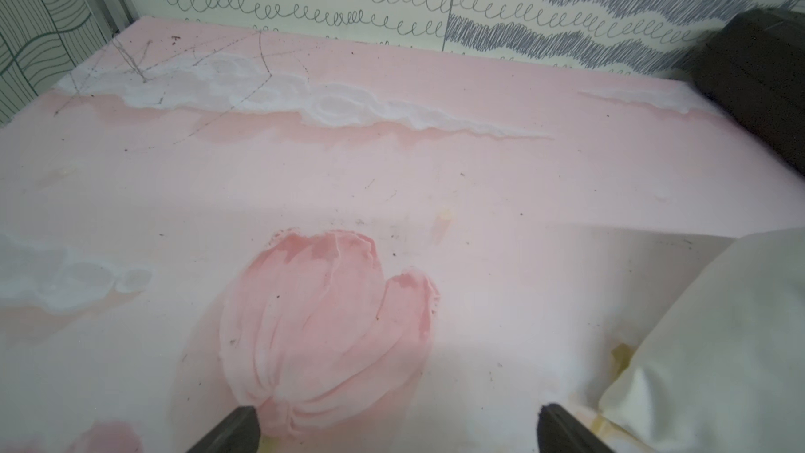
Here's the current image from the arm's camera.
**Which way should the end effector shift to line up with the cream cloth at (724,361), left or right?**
Right.

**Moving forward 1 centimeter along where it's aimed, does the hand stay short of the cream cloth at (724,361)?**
Yes.

